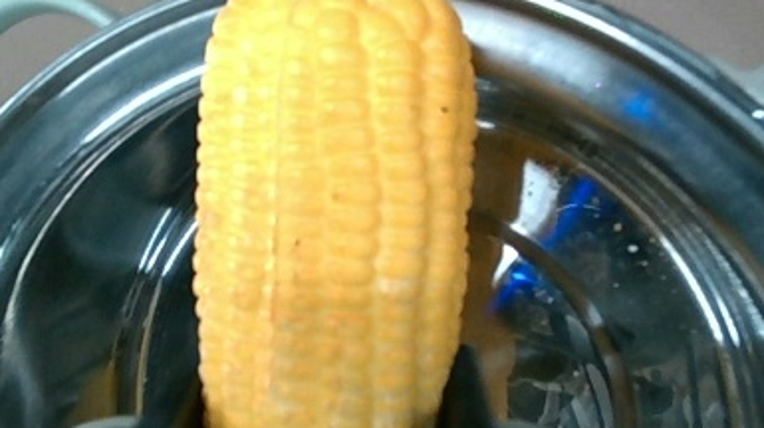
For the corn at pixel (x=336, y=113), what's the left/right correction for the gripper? 3 mm right
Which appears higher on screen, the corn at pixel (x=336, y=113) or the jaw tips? the corn at pixel (x=336, y=113)
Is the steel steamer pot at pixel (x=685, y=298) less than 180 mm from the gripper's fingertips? yes
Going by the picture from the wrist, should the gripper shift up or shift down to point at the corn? up
